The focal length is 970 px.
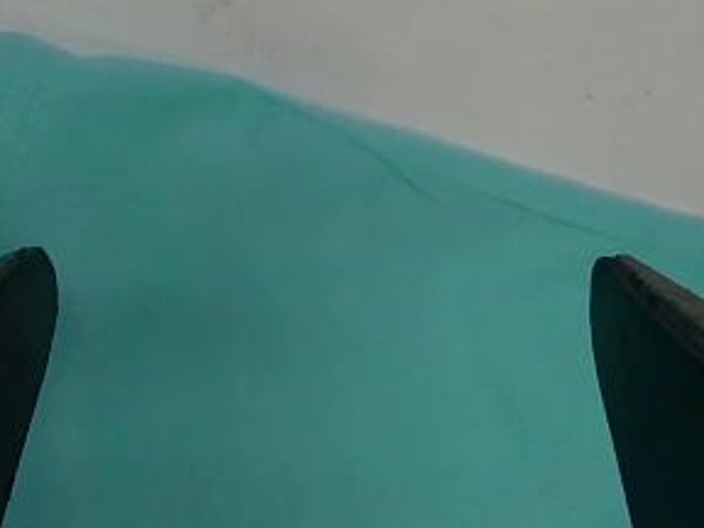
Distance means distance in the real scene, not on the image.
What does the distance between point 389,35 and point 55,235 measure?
10.8 cm

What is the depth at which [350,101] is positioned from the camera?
0.26 meters

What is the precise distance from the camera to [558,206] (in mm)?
299

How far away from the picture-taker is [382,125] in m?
0.27

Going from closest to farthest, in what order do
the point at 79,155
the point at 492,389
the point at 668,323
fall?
the point at 668,323 → the point at 79,155 → the point at 492,389

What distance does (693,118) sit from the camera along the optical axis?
32.9 centimetres

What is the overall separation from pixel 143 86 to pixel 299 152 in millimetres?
45

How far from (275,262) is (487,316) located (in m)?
0.07

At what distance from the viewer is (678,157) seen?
32.6 centimetres

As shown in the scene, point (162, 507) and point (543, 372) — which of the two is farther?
point (543, 372)

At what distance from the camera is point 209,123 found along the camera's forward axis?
0.790 ft

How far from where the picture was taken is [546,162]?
0.30 meters

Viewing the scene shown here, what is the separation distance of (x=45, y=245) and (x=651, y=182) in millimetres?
197

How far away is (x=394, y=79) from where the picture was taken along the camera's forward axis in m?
0.27

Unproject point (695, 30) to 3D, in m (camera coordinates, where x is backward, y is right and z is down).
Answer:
(-0.329, 0.121, -0.082)

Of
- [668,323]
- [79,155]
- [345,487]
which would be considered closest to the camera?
[668,323]

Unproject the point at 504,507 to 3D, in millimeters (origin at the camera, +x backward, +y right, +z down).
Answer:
(-289, 45, 70)

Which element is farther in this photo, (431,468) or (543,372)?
(543,372)

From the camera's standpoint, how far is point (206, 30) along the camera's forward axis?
24.1 centimetres

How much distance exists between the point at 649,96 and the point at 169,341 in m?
0.18

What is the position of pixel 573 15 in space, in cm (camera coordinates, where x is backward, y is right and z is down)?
(-30.2, 7.1, -8.0)

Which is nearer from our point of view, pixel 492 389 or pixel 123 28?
pixel 123 28
